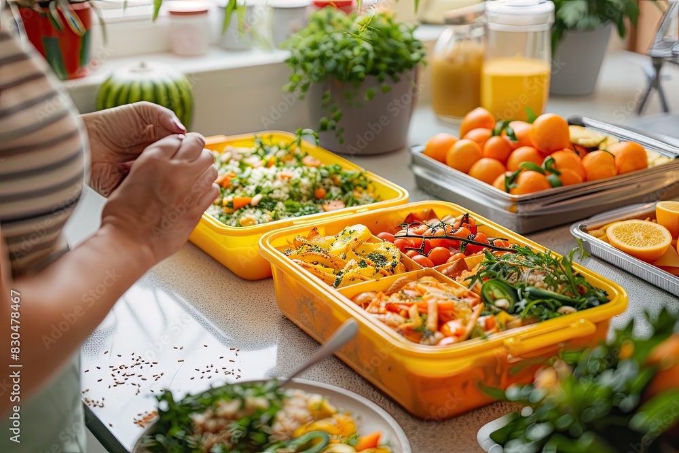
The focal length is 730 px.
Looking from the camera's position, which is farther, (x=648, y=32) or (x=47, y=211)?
(x=648, y=32)

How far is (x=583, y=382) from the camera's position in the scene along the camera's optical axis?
0.64m

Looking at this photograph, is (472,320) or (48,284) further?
(472,320)

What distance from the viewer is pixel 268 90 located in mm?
1861

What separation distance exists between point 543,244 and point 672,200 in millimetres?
383

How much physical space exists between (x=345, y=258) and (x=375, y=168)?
0.63m

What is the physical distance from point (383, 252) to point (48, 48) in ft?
3.24

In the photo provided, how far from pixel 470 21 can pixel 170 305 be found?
1.35 m

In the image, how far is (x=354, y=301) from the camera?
0.95 metres

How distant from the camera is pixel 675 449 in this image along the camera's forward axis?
566 millimetres

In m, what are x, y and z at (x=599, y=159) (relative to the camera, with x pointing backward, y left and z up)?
(-1.38, -0.49, 0.12)

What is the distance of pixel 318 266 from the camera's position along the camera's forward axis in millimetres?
1035

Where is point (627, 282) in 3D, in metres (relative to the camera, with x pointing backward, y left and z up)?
(-1.15, -0.45, -0.09)

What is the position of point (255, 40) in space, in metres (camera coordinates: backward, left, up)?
(-2.00, 0.23, 0.51)

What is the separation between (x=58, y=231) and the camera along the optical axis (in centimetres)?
71

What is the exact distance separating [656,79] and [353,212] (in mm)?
1210

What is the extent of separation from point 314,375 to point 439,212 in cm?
42

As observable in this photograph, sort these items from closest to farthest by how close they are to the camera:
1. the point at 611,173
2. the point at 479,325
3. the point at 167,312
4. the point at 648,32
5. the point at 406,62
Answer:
1. the point at 479,325
2. the point at 167,312
3. the point at 611,173
4. the point at 406,62
5. the point at 648,32

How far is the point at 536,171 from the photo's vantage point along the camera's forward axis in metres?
1.34

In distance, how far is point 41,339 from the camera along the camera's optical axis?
59 cm

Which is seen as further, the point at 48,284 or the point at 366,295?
the point at 366,295

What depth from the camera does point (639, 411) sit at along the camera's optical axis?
561 mm

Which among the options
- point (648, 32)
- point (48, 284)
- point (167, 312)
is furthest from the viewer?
point (648, 32)
